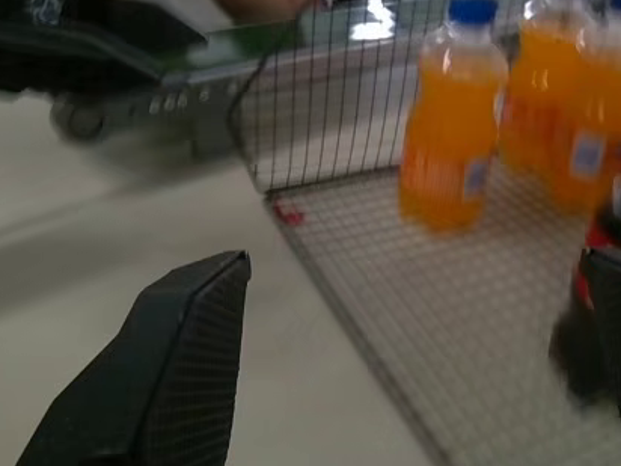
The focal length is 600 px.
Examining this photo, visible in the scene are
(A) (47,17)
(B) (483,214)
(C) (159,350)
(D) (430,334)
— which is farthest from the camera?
(B) (483,214)

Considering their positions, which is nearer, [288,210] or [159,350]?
[159,350]

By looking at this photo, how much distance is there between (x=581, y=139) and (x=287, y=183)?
0.215m

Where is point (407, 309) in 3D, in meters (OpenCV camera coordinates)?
(0.058, 0.045, 0.347)

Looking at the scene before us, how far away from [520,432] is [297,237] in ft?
0.626

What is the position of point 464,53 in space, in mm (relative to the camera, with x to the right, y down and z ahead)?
(93, -108, 349)

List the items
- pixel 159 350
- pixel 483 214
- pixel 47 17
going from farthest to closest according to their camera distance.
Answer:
pixel 483 214, pixel 47 17, pixel 159 350

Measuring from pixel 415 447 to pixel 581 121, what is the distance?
25.8cm

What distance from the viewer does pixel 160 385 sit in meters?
0.065

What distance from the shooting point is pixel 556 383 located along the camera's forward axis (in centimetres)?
30.0

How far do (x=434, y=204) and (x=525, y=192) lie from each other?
90 millimetres

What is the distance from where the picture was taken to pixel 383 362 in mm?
313

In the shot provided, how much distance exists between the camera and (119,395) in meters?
0.064

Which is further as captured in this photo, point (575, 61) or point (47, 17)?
point (575, 61)

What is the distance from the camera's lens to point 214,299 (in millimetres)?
85

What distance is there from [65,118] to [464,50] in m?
0.264

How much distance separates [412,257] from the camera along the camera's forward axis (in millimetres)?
387

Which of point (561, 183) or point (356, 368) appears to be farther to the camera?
point (561, 183)

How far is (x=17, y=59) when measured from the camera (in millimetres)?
248

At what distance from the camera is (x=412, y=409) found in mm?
288

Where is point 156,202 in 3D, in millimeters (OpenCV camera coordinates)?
(-108, -21, 433)

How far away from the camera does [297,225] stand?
413 millimetres

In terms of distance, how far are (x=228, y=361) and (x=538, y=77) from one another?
0.408 metres
